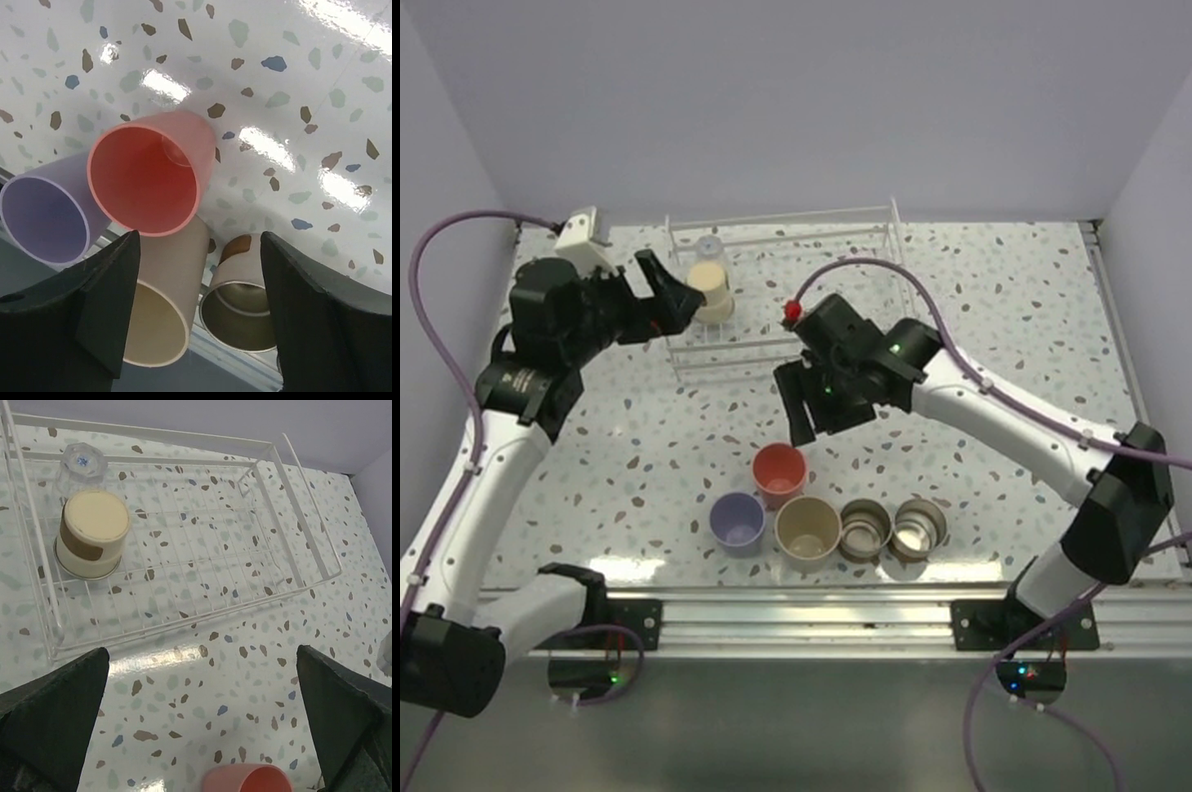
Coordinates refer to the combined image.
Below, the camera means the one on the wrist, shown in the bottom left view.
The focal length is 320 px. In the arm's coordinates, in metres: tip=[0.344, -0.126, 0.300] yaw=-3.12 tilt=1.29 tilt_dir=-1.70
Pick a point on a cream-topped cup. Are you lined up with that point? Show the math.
Cream-topped cup: pixel (93, 535)
Spot straight below the gripper: (100, 702)
Error right in the image ≈ -0.049 m
Error up in the image ≈ 0.145 m
Image right, in the arm's axes = (cos(yaw), sin(yaw)) = (cos(-3.12), sin(-3.12)) = (-1.000, -0.022)
Image up, in the arm's axes = (-sin(yaw), cos(yaw)) = (0.022, -1.000)
Move = error right × image right + error up × image up = -0.049 × (-1.000, -0.022) + 0.145 × (0.022, -1.000) = (0.052, -0.144) m
New position = tip + move = (0.344, -0.126) + (0.052, -0.144) = (0.396, -0.270) m
Distance to move = √(0.052² + (-0.144)²) = 0.153 m
Lined up (within 0.02 m)? 0.153 ≥ 0.02, so no
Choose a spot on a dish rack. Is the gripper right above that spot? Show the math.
Dish rack: pixel (199, 539)
Spot straight below the gripper: (100, 702)
Error right in the image ≈ 0.123 m
Error up in the image ≈ 0.270 m
Image right, in the arm's axes = (cos(yaw), sin(yaw)) = (cos(-3.12), sin(-3.12)) = (-1.000, -0.022)
Image up, in the arm's axes = (-sin(yaw), cos(yaw)) = (0.022, -1.000)
Move = error right × image right + error up × image up = 0.123 × (-1.000, -0.022) + 0.270 × (0.022, -1.000) = (-0.117, -0.273) m
New position = tip + move = (0.344, -0.126) + (-0.117, -0.273) = (0.227, -0.399) m
Distance to move = √((-0.117)² + (-0.273)²) = 0.297 m
Lined up (within 0.02 m)? 0.297 ≥ 0.02, so no
